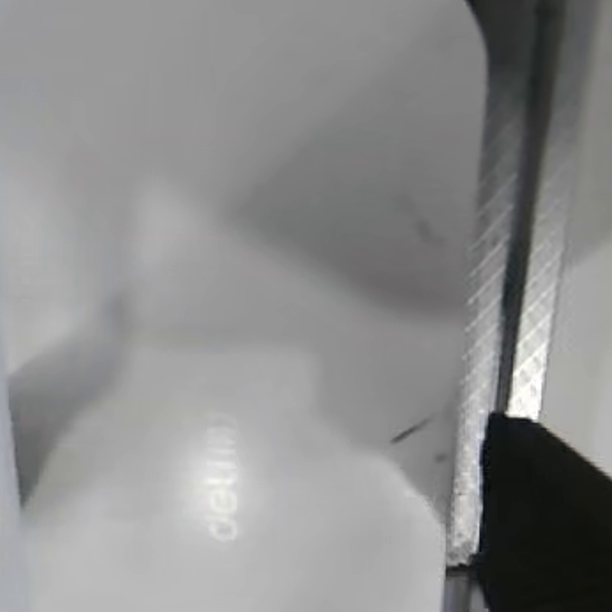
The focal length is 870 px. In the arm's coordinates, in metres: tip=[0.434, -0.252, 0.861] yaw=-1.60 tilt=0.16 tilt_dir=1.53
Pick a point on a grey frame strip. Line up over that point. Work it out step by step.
Grey frame strip: pixel (494, 273)
Where the gripper would land: (230, 474)
Offset right in the picture ~ 0.037 m
Offset up in the picture ~ 0.021 m
Picture right, in the arm's axes = (cos(yaw), sin(yaw)) = (cos(-1.60), sin(-1.60)) = (-0.029, -1.000)
Picture up, in the arm's axes = (-sin(yaw), cos(yaw)) = (1.000, -0.029)
Move = offset right * picture right + offset up * picture up = 0.037 * (-0.029, -1.000) + 0.021 * (1.000, -0.029) = (0.020, -0.038) m
Goal = tip + move = (0.434, -0.252) + (0.020, -0.038) = (0.454, -0.290) m
Length of the move = sqrt(0.020**2 + (-0.038)**2) = 0.043 m
Lined up before moving (within 0.02 m)? 0.043 >= 0.02, so no
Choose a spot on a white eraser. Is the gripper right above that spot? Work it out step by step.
White eraser: pixel (236, 345)
Where the gripper would land: (230, 474)
Offset right in the picture ~ 0.001 m
Offset up in the picture ~ 0.022 m
Picture right, in the arm's axes = (cos(yaw), sin(yaw)) = (cos(-1.60), sin(-1.60)) = (-0.029, -1.000)
Picture up, in the arm's axes = (-sin(yaw), cos(yaw)) = (1.000, -0.029)
Move = offset right * picture right + offset up * picture up = 0.001 * (-0.029, -1.000) + 0.022 * (1.000, -0.029) = (0.022, -0.002) m
Goal = tip + move = (0.434, -0.252) + (0.022, -0.002) = (0.456, -0.254) m
Length of the move = sqrt(0.022**2 + (-0.002)**2) = 0.022 m
Lined up (within 0.02 m)? 0.022 >= 0.02, so no
